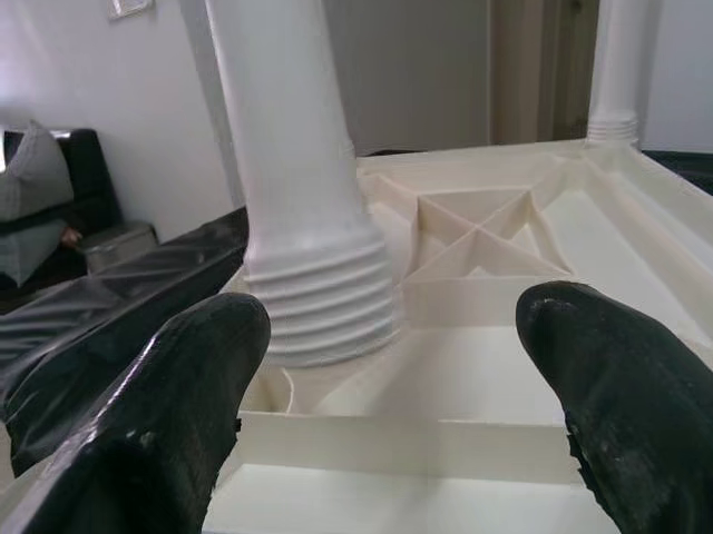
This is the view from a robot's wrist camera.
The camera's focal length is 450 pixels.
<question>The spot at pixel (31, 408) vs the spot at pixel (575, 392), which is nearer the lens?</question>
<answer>the spot at pixel (575, 392)</answer>
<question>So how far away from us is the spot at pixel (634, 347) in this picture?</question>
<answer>6.8 cm</answer>
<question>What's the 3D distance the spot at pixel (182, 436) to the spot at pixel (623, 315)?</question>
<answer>7.2 cm</answer>
